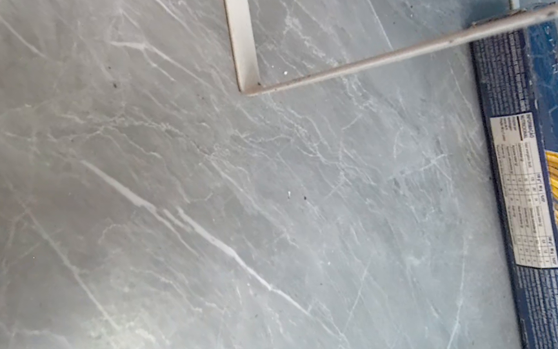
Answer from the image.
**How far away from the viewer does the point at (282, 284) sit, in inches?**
8.0 in

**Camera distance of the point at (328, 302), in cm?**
22.4 cm

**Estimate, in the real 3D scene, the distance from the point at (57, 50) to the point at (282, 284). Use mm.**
133 mm

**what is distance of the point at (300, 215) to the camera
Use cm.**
21.2 cm

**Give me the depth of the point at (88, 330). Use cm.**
14.1 cm

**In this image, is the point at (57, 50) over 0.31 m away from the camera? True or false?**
false

